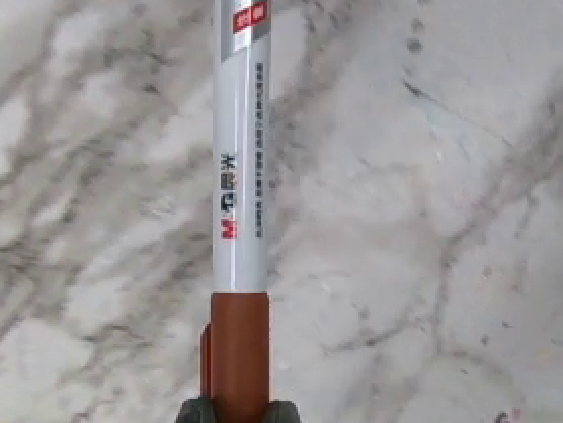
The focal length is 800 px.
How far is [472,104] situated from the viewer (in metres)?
0.287

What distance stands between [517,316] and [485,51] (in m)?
0.095

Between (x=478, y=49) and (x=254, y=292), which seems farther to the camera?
(x=478, y=49)

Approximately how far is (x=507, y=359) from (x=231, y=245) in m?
0.158

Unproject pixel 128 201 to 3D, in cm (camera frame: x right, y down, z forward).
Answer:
(-5.4, -0.3, 28.4)

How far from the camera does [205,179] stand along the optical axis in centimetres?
28.4

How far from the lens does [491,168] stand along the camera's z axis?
28.1 centimetres

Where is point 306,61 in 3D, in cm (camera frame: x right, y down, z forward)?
(0.9, -5.2, 29.3)

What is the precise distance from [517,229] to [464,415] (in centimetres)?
6.7

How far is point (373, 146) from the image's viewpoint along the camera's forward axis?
28.5cm

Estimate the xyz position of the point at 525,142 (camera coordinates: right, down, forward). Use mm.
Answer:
(85, -23, 283)

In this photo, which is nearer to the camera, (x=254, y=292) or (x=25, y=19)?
(x=254, y=292)

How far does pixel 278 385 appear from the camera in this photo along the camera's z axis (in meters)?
0.267

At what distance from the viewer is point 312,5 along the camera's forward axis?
298 millimetres

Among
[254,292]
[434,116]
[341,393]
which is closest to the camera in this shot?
[254,292]

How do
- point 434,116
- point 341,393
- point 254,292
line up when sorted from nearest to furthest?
point 254,292
point 341,393
point 434,116

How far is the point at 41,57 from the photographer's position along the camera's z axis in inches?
11.71

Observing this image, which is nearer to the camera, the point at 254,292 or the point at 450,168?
the point at 254,292

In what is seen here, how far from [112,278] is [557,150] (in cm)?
16.2

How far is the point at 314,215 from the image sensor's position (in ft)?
0.918

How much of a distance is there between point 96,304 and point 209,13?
113mm

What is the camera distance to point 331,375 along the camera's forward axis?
0.267 metres

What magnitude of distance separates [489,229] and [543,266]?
22 millimetres
